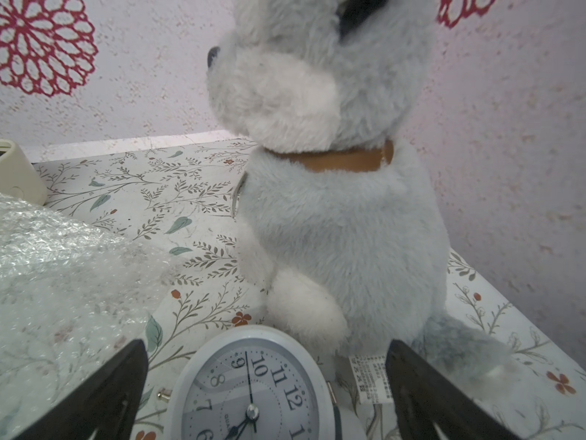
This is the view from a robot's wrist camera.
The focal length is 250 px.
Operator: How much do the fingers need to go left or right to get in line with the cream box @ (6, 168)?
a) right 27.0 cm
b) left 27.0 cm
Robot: b) left 27.0 cm
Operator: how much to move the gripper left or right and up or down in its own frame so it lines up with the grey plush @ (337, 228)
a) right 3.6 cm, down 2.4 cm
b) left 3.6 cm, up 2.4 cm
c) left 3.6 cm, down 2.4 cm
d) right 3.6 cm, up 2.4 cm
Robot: d) right 3.6 cm, up 2.4 cm
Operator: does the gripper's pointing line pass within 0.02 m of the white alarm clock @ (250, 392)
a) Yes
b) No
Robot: b) No
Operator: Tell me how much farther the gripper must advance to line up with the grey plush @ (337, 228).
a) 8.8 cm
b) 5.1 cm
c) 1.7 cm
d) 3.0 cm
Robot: b) 5.1 cm
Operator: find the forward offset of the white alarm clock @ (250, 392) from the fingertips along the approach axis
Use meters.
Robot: 0.015 m
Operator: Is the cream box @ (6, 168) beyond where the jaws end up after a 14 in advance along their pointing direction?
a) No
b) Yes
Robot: a) No
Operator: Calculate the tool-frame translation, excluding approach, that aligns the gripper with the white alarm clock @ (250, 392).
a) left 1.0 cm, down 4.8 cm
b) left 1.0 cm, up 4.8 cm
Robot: a) left 1.0 cm, down 4.8 cm
